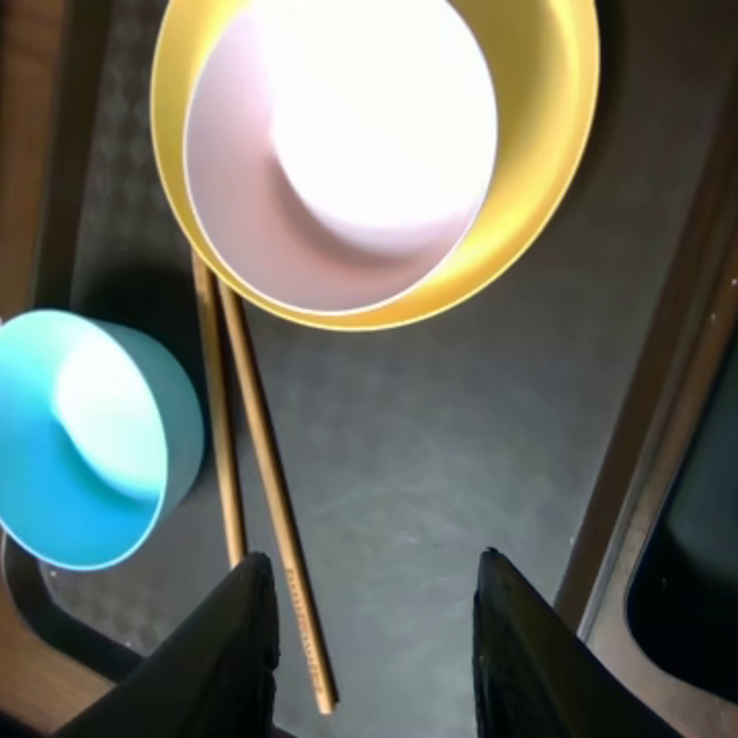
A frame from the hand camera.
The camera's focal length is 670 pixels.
Give the up/down error between the gripper's forward axis and the plate at (540, 37), measured in the wrist camera view.
up: 8.0 cm
Which way is the light blue bowl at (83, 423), left or right of the gripper jaws?
left
Left or right of the gripper: the plate at (540, 37)?
right
Compute the depth of the light blue bowl in camera coordinates.
about 35.2 cm
How far does the hand have to reach forward to get level with the plate at (540, 37)?
about 19.7 cm
